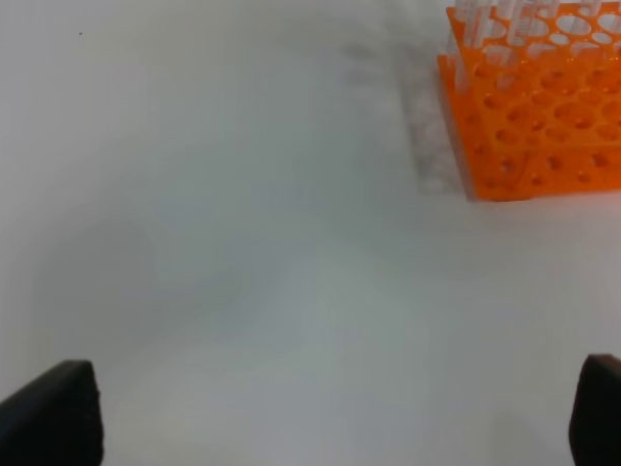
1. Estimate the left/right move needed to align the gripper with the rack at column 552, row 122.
right: 13.8 cm
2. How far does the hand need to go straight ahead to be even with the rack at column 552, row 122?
27.9 cm
